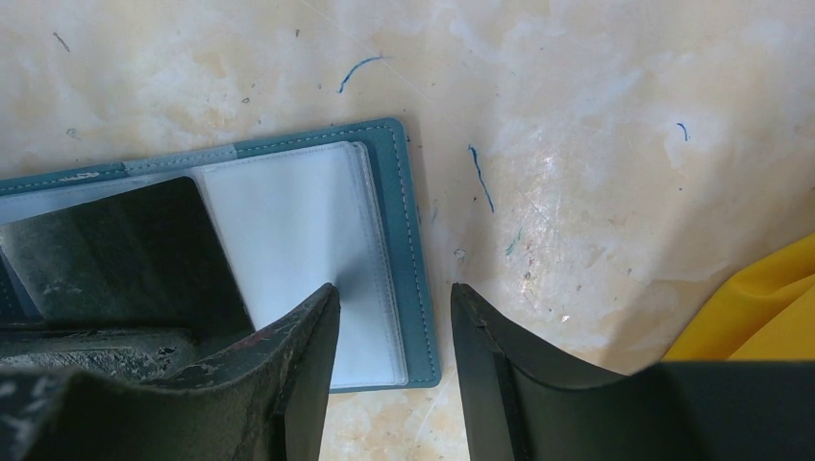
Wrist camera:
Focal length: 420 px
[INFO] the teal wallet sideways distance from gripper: left 0.5 cm
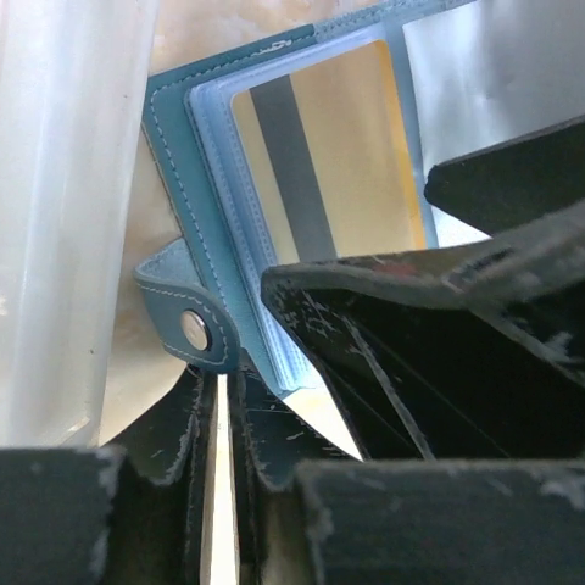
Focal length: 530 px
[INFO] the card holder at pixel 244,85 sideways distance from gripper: right 0.6 cm
